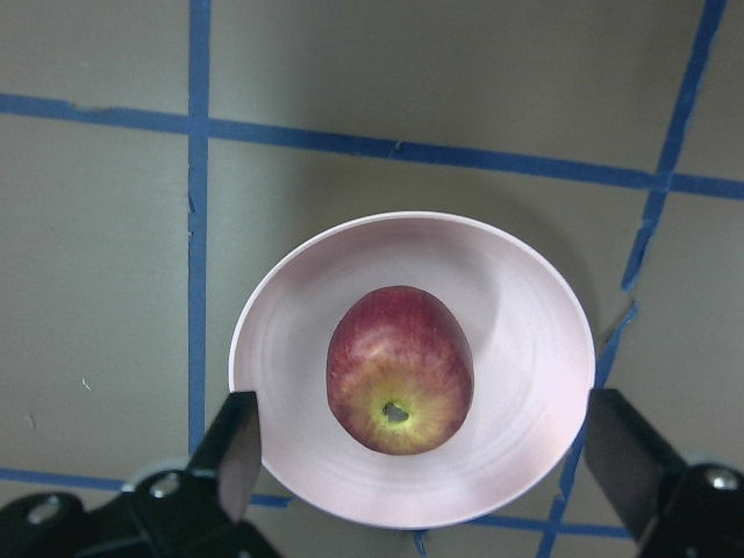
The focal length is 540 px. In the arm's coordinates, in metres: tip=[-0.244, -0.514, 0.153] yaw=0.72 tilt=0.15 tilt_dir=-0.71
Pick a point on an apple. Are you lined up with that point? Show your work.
Apple: at (399, 365)
Spot straight below the gripper: (402, 261)
Offset right in the image ~ -0.004 m
Offset up in the image ~ -0.026 m
Image right, in the arm's axes = (cos(yaw), sin(yaw)) = (cos(0.72), sin(0.72)) = (0.752, 0.659)
Image up, in the arm's axes = (-sin(yaw), cos(yaw)) = (-0.659, 0.752)
Move = offset right * image right + offset up * image up = -0.004 * (0.752, 0.659) + (-0.026) * (-0.659, 0.752) = (0.014, -0.022) m
Goal = tip + move = (-0.244, -0.514) + (0.014, -0.022) = (-0.230, -0.536) m
Length of the move = sqrt(0.014**2 + (-0.022)**2) = 0.026 m
Lined up (within 0.02 m)? 0.026 >= 0.02, so no
